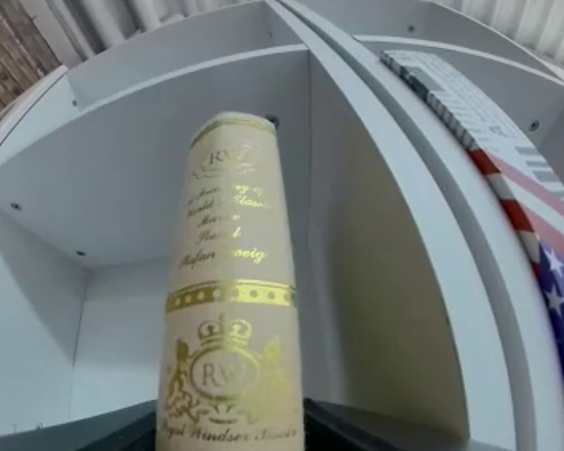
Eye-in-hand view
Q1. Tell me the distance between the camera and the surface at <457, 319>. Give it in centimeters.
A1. 5.4 cm.

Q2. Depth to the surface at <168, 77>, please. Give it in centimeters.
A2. 16.2 cm.

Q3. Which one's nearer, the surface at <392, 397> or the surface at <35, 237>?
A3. The surface at <392, 397>.

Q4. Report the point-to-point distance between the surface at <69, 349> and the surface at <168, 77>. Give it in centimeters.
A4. 39.8 cm.

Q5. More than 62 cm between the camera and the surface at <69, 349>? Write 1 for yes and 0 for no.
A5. 0

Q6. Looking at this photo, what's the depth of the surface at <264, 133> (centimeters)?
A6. 11.7 cm.

